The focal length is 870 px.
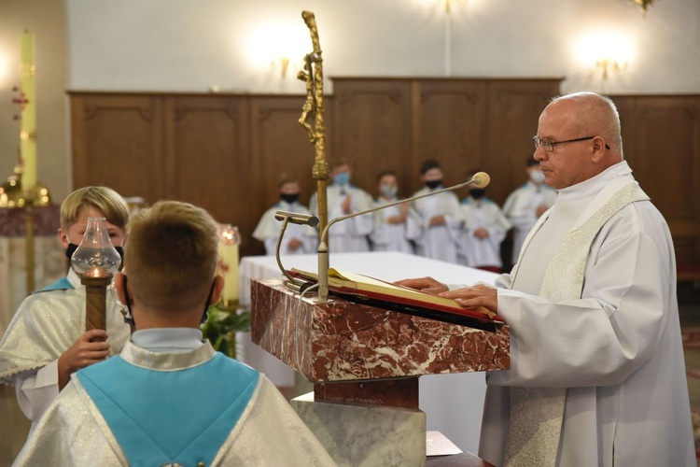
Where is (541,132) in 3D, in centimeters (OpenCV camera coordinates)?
(63, -33, 287)

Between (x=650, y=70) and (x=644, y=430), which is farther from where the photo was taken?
(x=650, y=70)

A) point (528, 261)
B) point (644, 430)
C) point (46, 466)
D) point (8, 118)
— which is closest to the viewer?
point (46, 466)

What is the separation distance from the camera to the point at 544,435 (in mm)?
2666

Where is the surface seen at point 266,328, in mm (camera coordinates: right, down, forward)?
(-228, 258, 2379)

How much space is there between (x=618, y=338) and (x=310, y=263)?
348 cm

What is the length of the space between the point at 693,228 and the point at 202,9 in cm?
732

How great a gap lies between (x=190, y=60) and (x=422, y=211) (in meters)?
3.53

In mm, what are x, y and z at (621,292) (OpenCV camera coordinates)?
(778, 170, 2506)

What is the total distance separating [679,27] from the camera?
1246 cm

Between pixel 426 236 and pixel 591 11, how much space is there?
4085 mm

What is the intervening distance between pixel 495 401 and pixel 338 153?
8779 millimetres

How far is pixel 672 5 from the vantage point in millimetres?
12461

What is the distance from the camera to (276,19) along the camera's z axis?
37.1 ft

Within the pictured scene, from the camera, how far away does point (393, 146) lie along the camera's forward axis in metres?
11.7

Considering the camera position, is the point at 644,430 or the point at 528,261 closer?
the point at 644,430

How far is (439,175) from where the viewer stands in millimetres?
11125

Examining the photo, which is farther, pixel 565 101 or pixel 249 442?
pixel 565 101

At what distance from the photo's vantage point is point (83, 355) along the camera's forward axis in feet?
7.25

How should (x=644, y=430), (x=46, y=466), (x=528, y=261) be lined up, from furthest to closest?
1. (x=528, y=261)
2. (x=644, y=430)
3. (x=46, y=466)

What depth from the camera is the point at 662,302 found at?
99.0 inches

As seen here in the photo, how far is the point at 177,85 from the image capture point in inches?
434

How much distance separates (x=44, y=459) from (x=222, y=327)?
1884 millimetres
